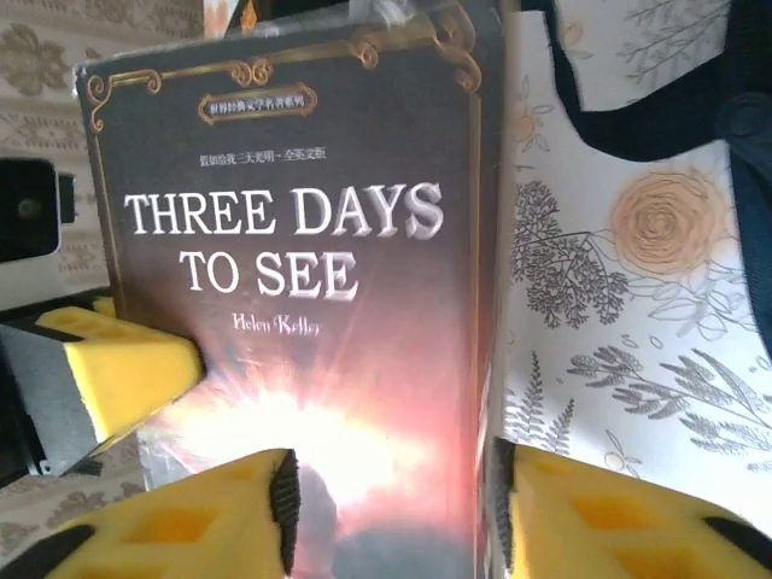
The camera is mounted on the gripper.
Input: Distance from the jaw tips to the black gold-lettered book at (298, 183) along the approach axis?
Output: 64 mm ahead.
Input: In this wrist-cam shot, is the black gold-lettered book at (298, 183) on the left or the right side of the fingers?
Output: Looks like left.
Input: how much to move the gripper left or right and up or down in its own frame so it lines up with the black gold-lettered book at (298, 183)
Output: The gripper should go 26 mm to the left and 42 mm up.
